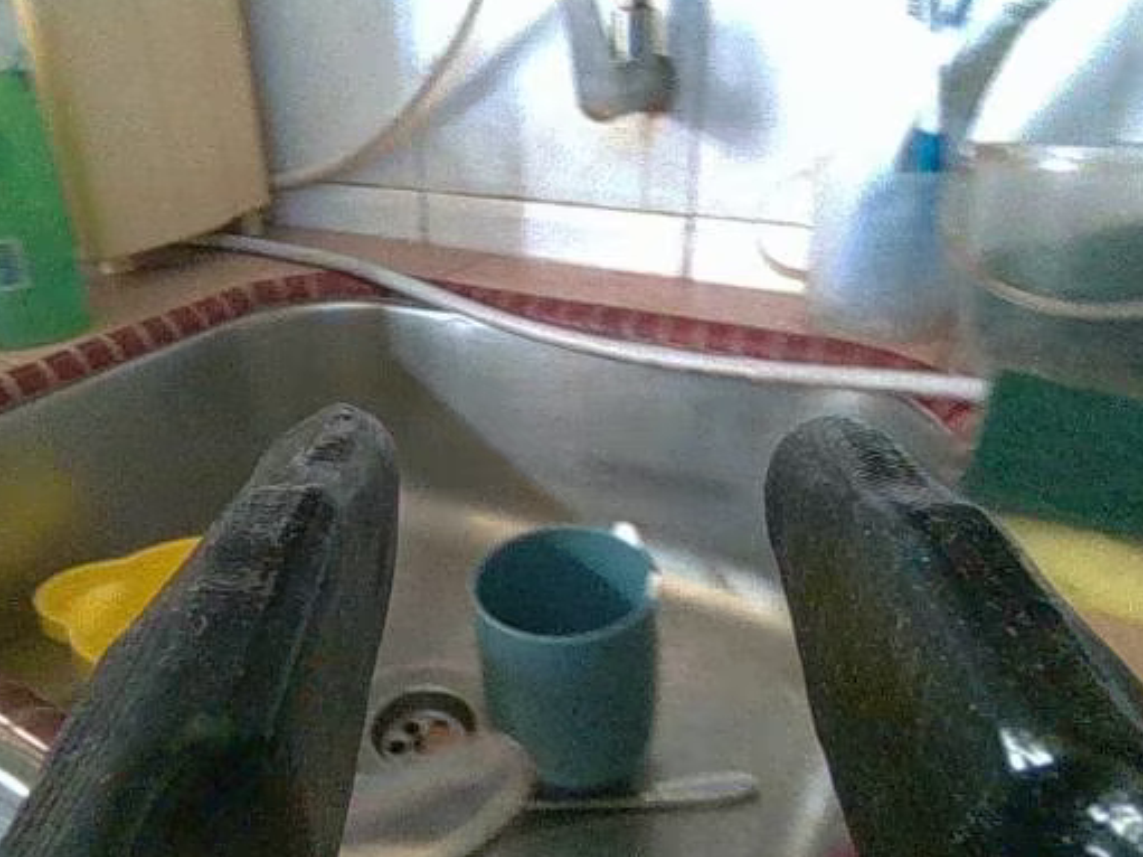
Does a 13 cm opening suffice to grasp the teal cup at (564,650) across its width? yes
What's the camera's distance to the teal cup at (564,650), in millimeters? 343 mm
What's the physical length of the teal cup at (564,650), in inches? 4.5 in
